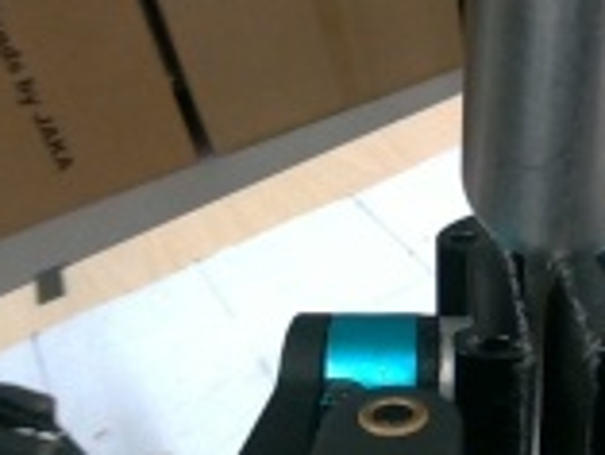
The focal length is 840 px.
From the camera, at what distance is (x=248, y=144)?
2233 mm

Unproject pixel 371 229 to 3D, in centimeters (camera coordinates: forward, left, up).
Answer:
(62.1, -5.3, -0.2)

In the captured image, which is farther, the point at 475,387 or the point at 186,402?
the point at 186,402

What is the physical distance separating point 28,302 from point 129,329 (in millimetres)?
132

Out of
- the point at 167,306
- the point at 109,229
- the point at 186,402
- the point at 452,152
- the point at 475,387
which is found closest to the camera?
the point at 475,387

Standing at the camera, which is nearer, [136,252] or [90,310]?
[90,310]

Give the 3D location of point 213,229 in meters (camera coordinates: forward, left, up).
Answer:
(0.705, 0.069, -0.002)

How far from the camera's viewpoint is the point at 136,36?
6.724ft

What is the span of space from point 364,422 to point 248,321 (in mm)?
506

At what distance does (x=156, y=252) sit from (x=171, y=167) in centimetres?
153.7

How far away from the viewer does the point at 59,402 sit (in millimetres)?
556

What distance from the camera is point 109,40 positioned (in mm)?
2032

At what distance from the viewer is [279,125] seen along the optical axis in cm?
223.3

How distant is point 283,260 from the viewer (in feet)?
2.025

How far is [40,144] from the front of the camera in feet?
6.832

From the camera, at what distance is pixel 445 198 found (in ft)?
2.061

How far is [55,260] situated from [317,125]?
727 mm

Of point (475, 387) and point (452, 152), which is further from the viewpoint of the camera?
point (452, 152)

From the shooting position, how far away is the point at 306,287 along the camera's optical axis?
58.3 centimetres

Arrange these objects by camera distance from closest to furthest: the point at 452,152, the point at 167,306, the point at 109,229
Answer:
the point at 167,306 → the point at 452,152 → the point at 109,229

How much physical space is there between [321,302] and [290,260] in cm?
6.0

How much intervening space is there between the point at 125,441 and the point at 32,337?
0.494 ft

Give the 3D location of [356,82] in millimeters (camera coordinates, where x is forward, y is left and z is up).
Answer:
(2246, -150, 384)
